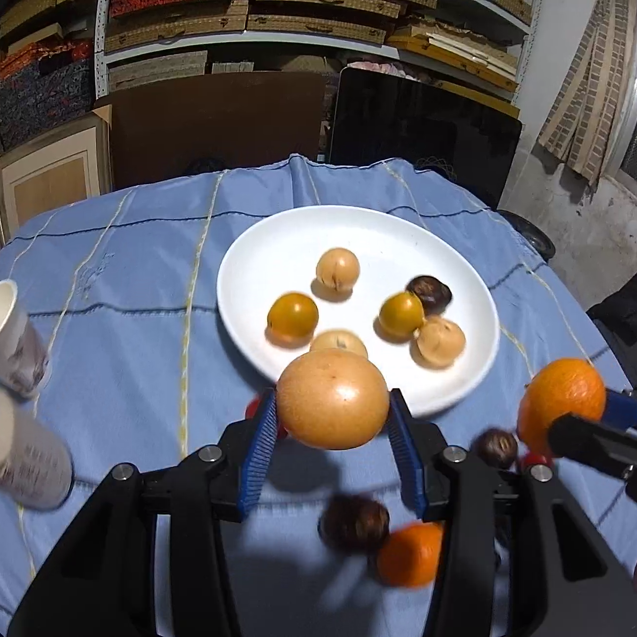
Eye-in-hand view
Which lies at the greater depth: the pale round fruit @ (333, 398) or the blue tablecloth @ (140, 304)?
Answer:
the blue tablecloth
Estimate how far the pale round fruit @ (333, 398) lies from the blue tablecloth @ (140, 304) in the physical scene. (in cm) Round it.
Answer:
approx. 24 centimeters
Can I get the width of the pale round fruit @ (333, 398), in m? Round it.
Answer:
approx. 0.04 meters
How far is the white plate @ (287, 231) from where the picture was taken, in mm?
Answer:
approx. 310 millimeters
